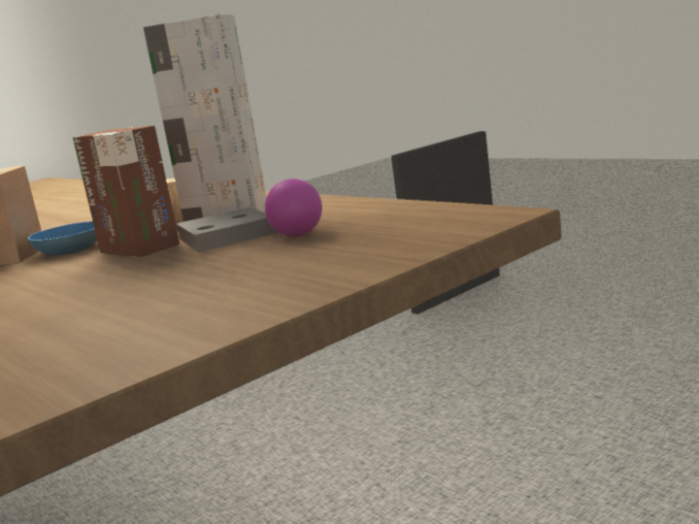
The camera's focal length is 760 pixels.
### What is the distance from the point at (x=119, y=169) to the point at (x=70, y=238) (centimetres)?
Roughly 12 cm.

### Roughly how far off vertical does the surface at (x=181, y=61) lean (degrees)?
Roughly 0°.

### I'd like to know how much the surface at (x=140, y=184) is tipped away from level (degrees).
Roughly 90°.

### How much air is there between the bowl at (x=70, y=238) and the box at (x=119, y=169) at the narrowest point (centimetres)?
Roughly 2 cm.

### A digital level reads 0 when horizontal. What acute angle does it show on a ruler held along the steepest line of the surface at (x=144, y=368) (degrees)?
Roughly 0°.

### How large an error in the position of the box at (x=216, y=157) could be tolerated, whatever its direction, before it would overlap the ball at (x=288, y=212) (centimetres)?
Roughly 9 cm.

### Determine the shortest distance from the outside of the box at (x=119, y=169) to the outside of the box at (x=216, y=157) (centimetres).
Roughly 5 cm.

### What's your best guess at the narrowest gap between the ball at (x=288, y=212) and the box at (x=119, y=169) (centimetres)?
Roughly 11 cm.

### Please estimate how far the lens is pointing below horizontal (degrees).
Roughly 15°.

